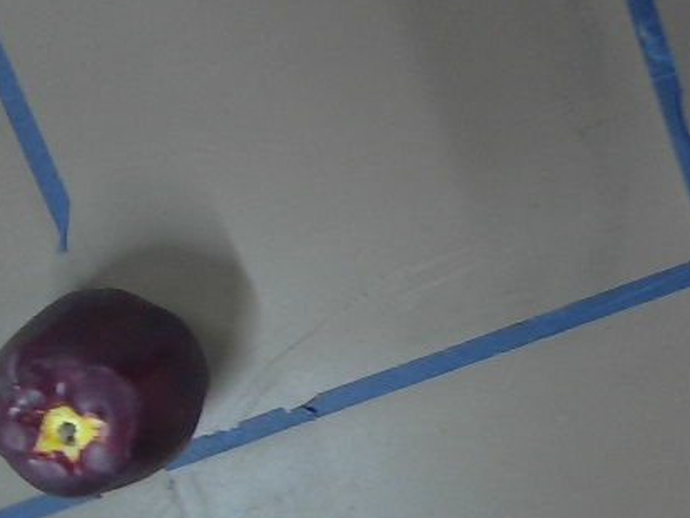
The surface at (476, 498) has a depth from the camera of 0.33 m.
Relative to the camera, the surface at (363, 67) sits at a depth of 0.30 m.
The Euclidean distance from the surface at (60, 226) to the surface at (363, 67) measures 0.14 m.
